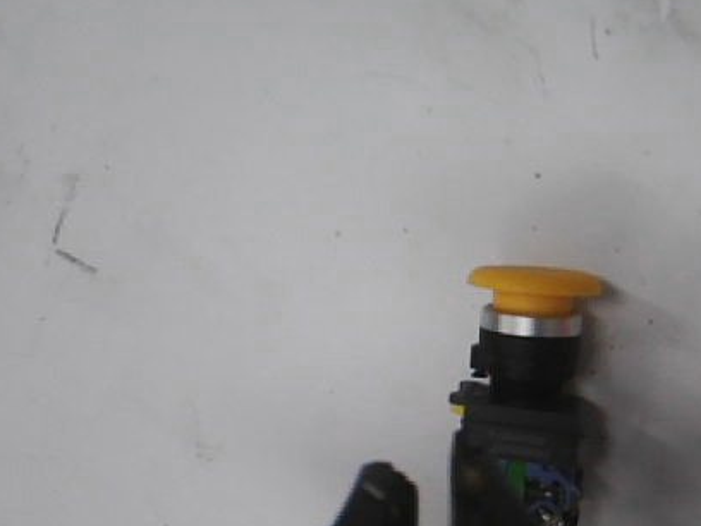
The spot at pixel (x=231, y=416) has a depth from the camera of 28.3 cm.
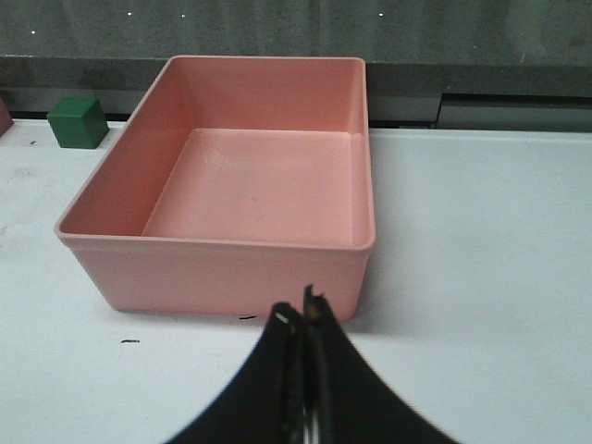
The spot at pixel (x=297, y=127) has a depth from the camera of 61.9 cm.
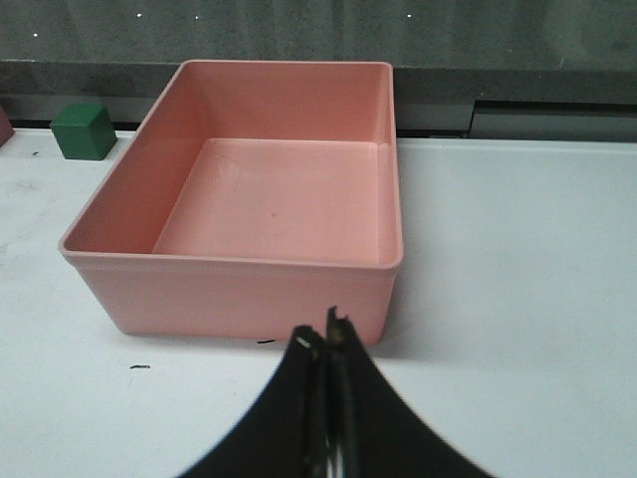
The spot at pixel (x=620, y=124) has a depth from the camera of 60.0 cm.
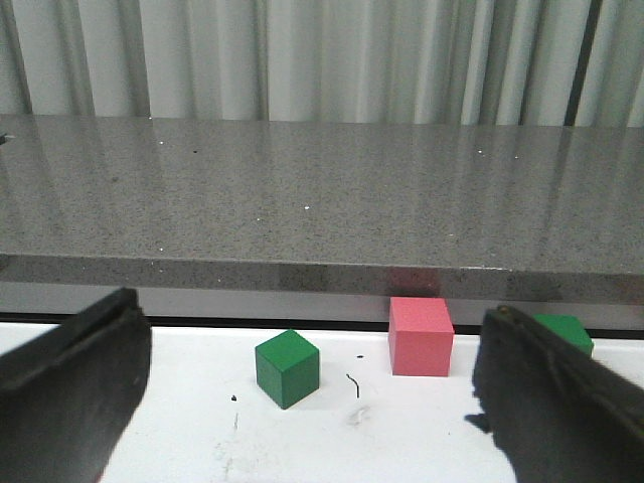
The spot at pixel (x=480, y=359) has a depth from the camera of 10.1 cm.
